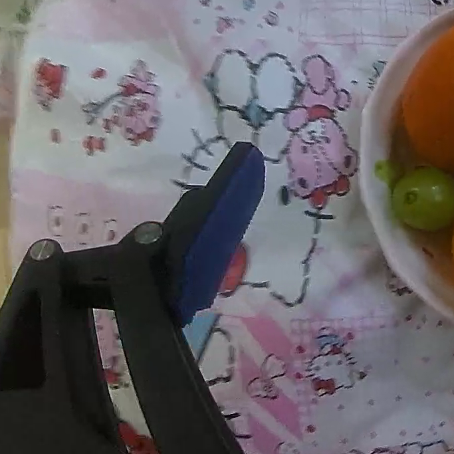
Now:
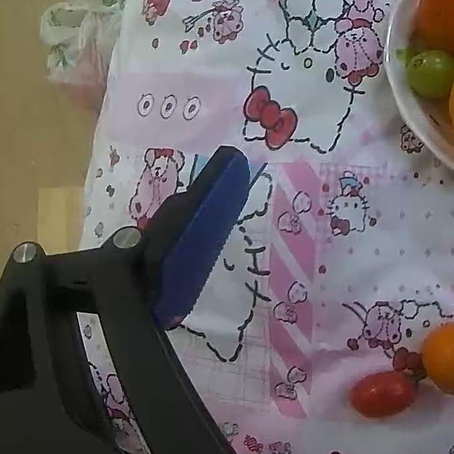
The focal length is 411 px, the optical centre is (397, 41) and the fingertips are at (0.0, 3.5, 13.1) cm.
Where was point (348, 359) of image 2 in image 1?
out of view
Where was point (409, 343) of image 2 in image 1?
out of view
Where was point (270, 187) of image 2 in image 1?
[231, 349]
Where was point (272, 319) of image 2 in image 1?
out of view
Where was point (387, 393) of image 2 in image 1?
out of view
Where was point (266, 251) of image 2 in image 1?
[242, 417]
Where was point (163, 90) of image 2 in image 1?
[74, 205]
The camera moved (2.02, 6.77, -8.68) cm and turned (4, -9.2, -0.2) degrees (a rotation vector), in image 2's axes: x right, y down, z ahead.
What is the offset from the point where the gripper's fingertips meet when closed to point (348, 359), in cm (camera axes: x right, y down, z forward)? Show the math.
Match in image 1: out of view, so can't triangulate
Depth ≈ 18.2 cm
Right of the camera ≈ -2.8 cm
Down from the camera ≈ 18.3 cm
From the fingertips = (right, down, depth) - fingertips = (-2.8, 18.3, 18.2) - (0.0, 3.5, 13.1) = (-2.8, 14.8, 5.1) cm
Is that point where the fingertips would close? no
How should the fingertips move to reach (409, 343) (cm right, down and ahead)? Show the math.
Match in image 1: out of view, so can't triangulate
Depth ≈ 18.8 cm
Right of the camera ≈ 0.7 cm
Down from the camera ≈ 17.4 cm
From the fingertips = (right, down, depth) - fingertips = (0.7, 17.4, 18.8) - (0.0, 3.5, 13.1) = (0.7, 13.9, 5.7) cm
Is that point where the fingertips would close? no
